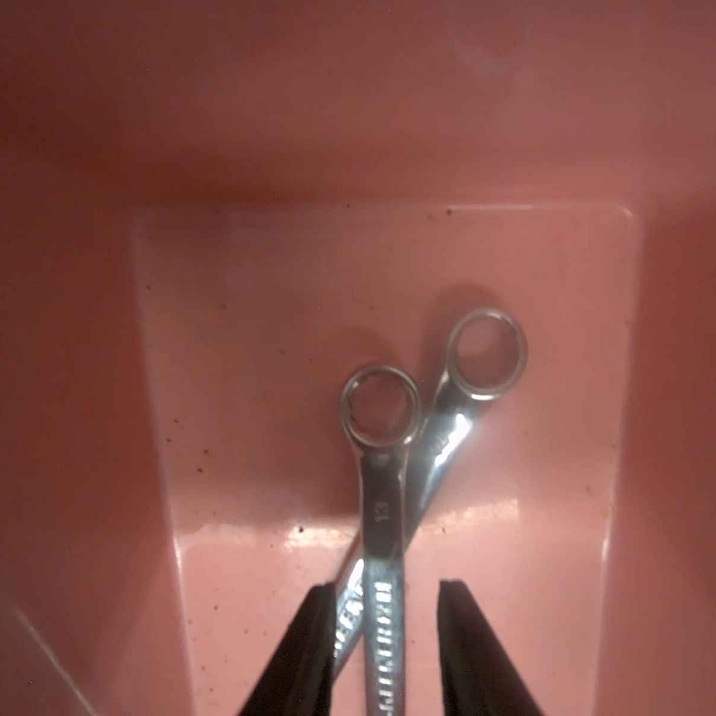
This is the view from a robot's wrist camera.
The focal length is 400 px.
the wrench located at column 380, row 496 observed depth: 4in
